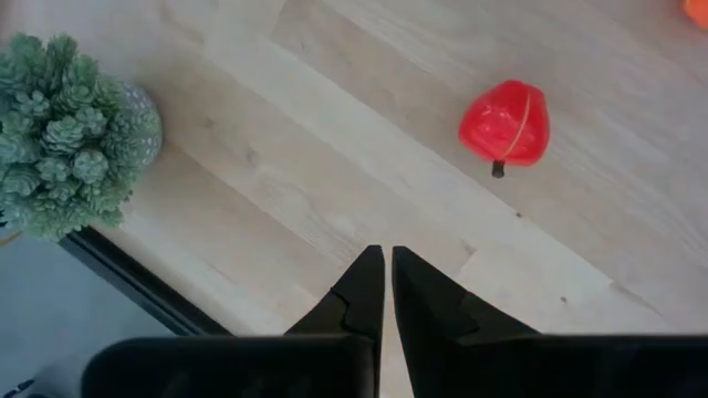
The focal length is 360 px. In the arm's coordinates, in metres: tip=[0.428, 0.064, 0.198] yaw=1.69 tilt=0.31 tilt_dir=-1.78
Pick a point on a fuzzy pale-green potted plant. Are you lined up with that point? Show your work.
Fuzzy pale-green potted plant: at (80, 119)
Spot straight below the gripper: (441, 168)
Error right in the image: about -0.238 m
Error up in the image: about 0.043 m
Image right, in the arm's axes = (cos(yaw), sin(yaw)) = (cos(1.69), sin(1.69)) = (-0.119, 0.993)
Image up, in the arm's axes = (-sin(yaw), cos(yaw)) = (-0.993, -0.119)
Move = error right * image right + error up * image up = -0.238 * (-0.119, 0.993) + 0.043 * (-0.993, -0.119) = (-0.014, -0.241) m
Goal = tip + move = (0.428, 0.064) + (-0.014, -0.241) = (0.414, -0.177) m
Distance to move = sqrt((-0.014)^2 + (-0.241)^2) = 0.241 m
Lined up (within 0.02 m)? 0.241 >= 0.02, so no
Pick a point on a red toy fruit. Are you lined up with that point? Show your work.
Red toy fruit: at (505, 128)
Spot straight below the gripper: (441, 168)
Error right in the image: about 0.042 m
Error up in the image: about 0.034 m
Image right, in the arm's axes = (cos(yaw), sin(yaw)) = (cos(1.69), sin(1.69)) = (-0.119, 0.993)
Image up, in the arm's axes = (-sin(yaw), cos(yaw)) = (-0.993, -0.119)
Move = error right * image right + error up * image up = 0.042 * (-0.119, 0.993) + 0.034 * (-0.993, -0.119) = (-0.039, 0.038) m
Goal = tip + move = (0.428, 0.064) + (-0.039, 0.038) = (0.389, 0.102) m
Distance to move = sqrt((-0.039)^2 + 0.038^2) = 0.054 m
Lined up (within 0.02 m)? 0.054 >= 0.02, so no
